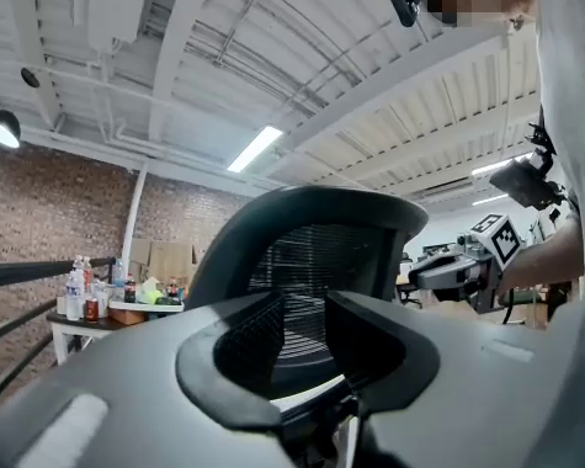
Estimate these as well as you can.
spatial distance the surface at 176,189 to the surface at 324,76: 2.82 meters
closest to lens, the surface at 176,189 or the surface at 277,134: the surface at 277,134
the surface at 368,68 camera distance: 1.39 meters
depth to the surface at 152,218: 2.55 meters
which farther the surface at 297,154 vs the surface at 213,62: the surface at 297,154
